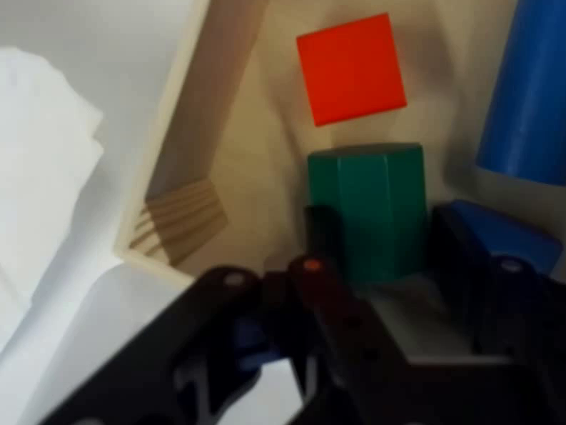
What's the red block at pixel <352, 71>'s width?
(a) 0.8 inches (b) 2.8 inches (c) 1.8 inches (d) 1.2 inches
(d) 1.2 inches
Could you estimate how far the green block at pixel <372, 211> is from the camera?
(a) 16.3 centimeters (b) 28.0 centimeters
(a) 16.3 centimeters
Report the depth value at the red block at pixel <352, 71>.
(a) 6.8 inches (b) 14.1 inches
(a) 6.8 inches
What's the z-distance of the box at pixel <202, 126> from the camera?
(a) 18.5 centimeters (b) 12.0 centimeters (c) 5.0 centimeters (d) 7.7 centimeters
(a) 18.5 centimeters
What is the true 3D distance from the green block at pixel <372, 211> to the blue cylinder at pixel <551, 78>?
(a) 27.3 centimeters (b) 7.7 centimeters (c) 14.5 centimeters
(b) 7.7 centimeters
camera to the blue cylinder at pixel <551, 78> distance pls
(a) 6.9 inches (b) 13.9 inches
(a) 6.9 inches
